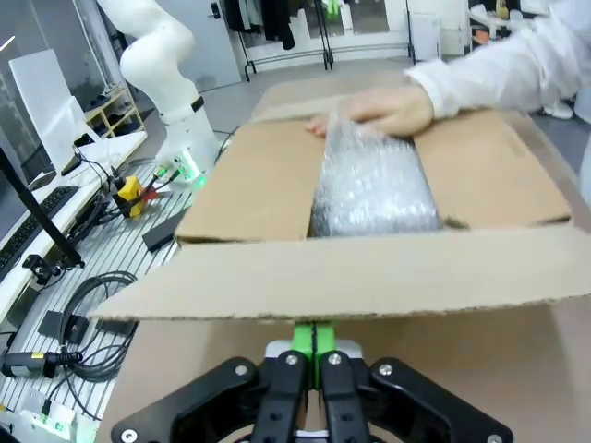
> What's the depth of the point at (x=54, y=174) in this frame?
99.0 centimetres
> Tell me how far into the scene the point at (x=243, y=60) sits, measured from the camera.
355.8 centimetres
> When you look at this picture and think about how far things are from the camera, which would you say is nearer, the point at (x=216, y=363) or the point at (x=266, y=232)?
the point at (x=266, y=232)
> So is the point at (x=14, y=124) further from the camera than 80 centimetres, would you say? (yes/no)
yes
> The point at (x=34, y=427) — depth?
32.0 centimetres
